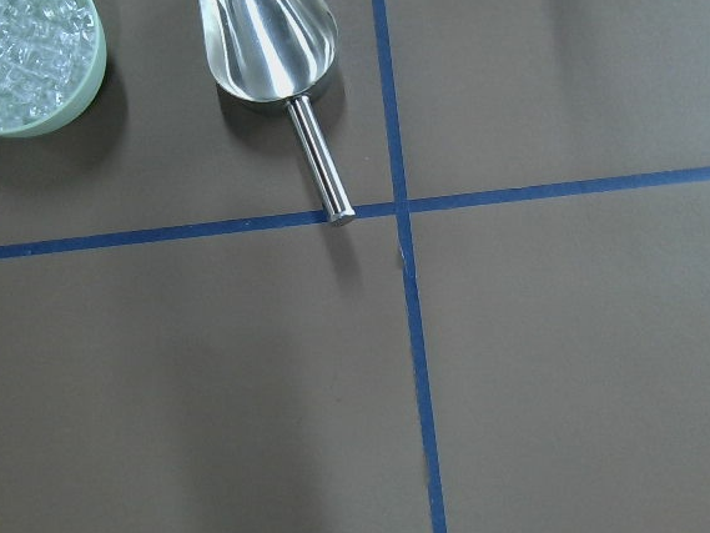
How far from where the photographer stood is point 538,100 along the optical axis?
17.46 inches

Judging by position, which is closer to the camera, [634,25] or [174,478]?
[174,478]

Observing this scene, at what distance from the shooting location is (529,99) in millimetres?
444

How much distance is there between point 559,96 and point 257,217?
0.815 feet

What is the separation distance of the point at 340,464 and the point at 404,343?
99mm

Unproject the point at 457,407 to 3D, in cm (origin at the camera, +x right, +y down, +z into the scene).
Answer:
(7.4, 10.3, 42.2)

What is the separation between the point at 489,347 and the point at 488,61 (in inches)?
8.61

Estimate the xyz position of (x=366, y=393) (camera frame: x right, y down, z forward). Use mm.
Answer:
(8, 93, 424)

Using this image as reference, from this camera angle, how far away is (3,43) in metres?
0.414

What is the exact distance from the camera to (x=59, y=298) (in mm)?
433

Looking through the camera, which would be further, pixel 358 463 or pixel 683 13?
pixel 683 13

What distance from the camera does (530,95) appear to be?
17.48 inches

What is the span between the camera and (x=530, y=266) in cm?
43.1

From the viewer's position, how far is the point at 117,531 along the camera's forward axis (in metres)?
0.416

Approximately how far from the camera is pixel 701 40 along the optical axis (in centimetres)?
44.6

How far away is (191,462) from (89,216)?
20.1 centimetres

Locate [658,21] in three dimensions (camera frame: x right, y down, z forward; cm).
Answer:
(23.4, -18.9, 44.8)

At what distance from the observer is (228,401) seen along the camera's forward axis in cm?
42.4

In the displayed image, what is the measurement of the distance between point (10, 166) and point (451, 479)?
0.410 m

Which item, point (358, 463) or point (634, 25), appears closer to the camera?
point (358, 463)

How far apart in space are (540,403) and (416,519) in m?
0.123
